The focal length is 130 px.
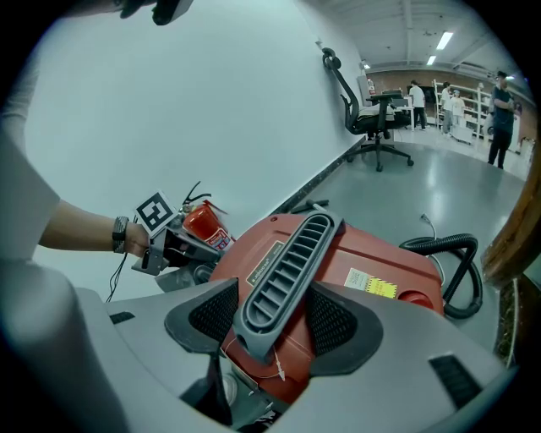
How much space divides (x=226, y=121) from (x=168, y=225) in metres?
0.547

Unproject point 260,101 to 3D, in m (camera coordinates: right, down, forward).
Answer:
(-0.056, -0.626, 0.542)

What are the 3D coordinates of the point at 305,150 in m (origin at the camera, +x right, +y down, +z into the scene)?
(0.249, -0.487, 0.851)

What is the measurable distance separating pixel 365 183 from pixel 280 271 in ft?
3.561

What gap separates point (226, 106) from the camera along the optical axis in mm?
462

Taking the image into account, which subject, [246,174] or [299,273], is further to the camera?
[246,174]

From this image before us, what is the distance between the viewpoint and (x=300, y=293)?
82mm

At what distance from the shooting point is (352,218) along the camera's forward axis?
0.666 meters

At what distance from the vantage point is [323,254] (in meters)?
0.099

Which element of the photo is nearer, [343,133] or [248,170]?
[248,170]

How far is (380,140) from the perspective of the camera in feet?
3.092

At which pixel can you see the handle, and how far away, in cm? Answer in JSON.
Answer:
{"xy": [287, 271], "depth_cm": 9.8}

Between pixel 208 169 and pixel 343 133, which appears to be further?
pixel 343 133

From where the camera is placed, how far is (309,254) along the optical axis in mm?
100

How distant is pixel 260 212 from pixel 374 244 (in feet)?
2.257

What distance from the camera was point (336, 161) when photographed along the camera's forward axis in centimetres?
113.0

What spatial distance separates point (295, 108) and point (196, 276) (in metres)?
1.009

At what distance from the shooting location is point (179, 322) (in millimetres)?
44
